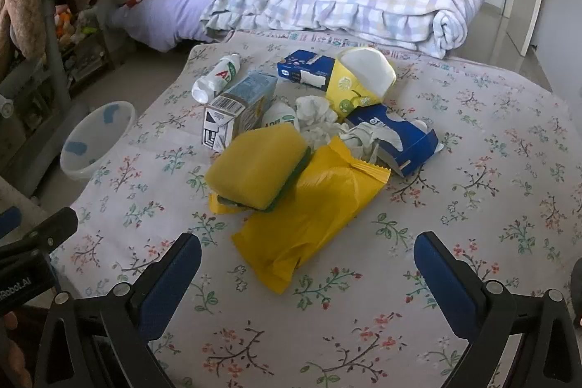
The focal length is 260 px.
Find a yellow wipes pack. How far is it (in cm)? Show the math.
Position in the image: (336, 185)
Endpoints: (288, 190), (335, 234)
Apparent span = sqrt((335 - 288)^2 + (234 - 190)^2) = 64 px
True span ≈ 4.5 cm
Distance = focal length * true span / apparent span = 260 * 4.5 / 64 = 18.3 cm
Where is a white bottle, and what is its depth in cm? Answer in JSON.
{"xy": [207, 86], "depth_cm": 34.0}
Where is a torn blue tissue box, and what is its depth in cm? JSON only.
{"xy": [304, 66], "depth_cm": 36.5}
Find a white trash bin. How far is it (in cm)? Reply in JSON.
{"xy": [100, 138], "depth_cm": 41.6}
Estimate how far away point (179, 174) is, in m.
0.263
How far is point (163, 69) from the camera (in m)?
1.162
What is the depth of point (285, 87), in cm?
36.9
